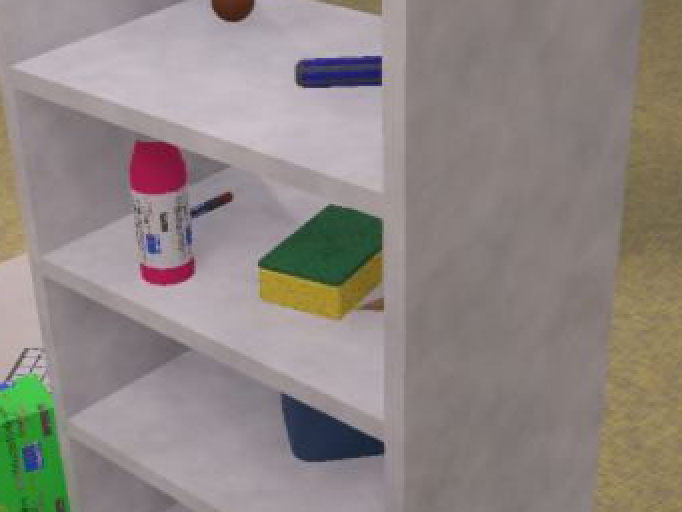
Prompt: Say which is more distant from the camera: pixel <55, 321> or pixel <451, 305>.
Response: Pixel <55, 321>

Prompt: Is the box at <11, 479> farther from the camera than the sponge at <327, 263>, or is it the other way around?
Response: The box

Prompt: Tell me how far it is between pixel <477, 251> and the bottle at <161, 213>. Roughly is fine.
Response: 267mm

Prompt: Estimate the distance between the camera and pixel <477, 251>. Roughly is fine.
Response: 876mm

